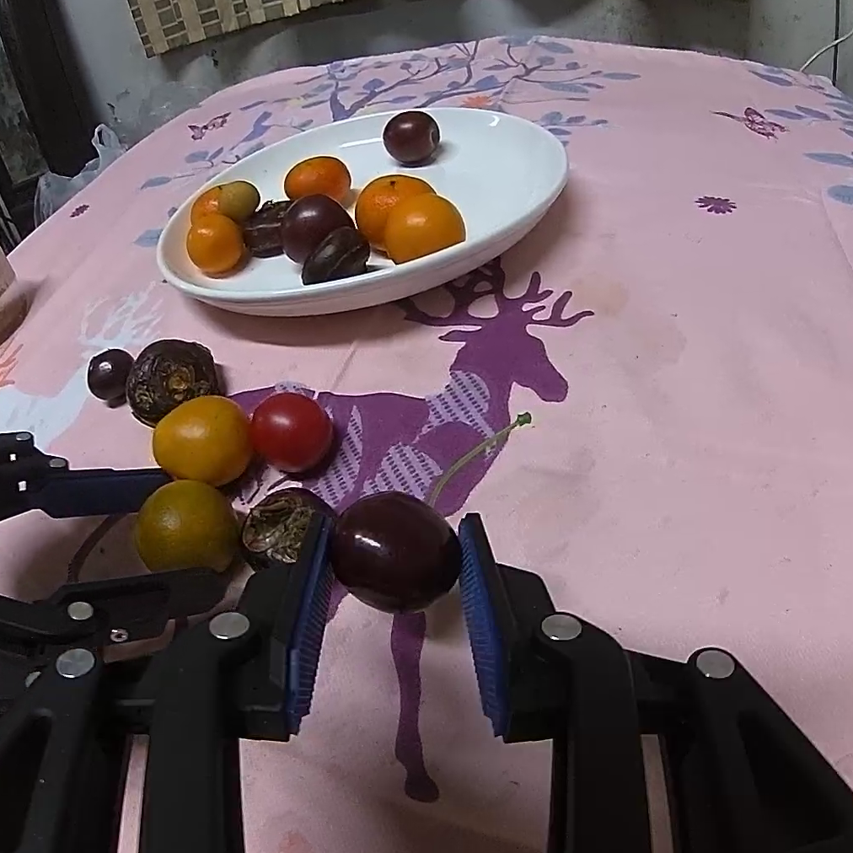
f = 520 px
### Starting from the middle of the photo, should the arm slide left or right to avoid the pink cloth near x=761, y=354?
Left

### If you guide a person facing the camera toward the pink cloth near x=761, y=354 by clock directions, with 12 straight ahead, is it closer to 3 o'clock or 9 o'clock?
9 o'clock

### If a hand at the photo's centre retreats from the dark wrinkled fruit near x=171, y=373, does it go right or left?
Right

### If the hand sits mid-frame, which side of it, right or left, has less room to spare because of the dark wrinkled fruit near x=171, y=373?
Left

